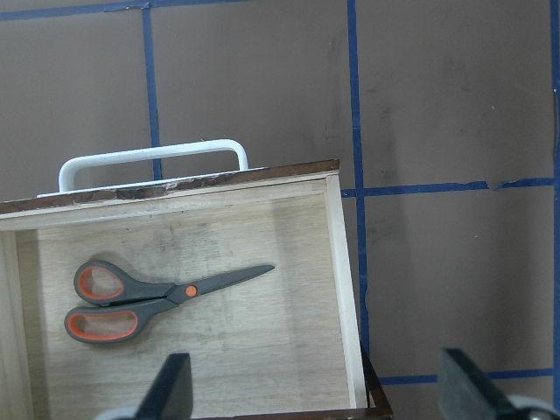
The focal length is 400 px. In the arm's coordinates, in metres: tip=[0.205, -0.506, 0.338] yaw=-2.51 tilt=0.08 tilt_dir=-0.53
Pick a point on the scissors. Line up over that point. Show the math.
Scissors: pixel (127, 302)
Where the gripper would land: (303, 267)
Offset right in the picture ≈ -0.166 m
Offset up in the picture ≈ -0.030 m
Picture right, in the arm's axes = (cos(yaw), sin(yaw)) = (cos(-2.51), sin(-2.51)) = (-0.807, -0.590)
Picture up, in the arm's axes = (-sin(yaw), cos(yaw)) = (0.590, -0.807)
Move = offset right · picture right + offset up · picture up = -0.166 · (-0.807, -0.590) + (-0.030) · (0.590, -0.807) = (0.116, 0.122) m
New position = tip + move = (0.205, -0.506) + (0.116, 0.122) = (0.321, -0.384) m
Length of the move = √(0.116² + 0.122²) = 0.168 m
Lined up already (within 0.02 m)? 0.168 ≥ 0.02, so no
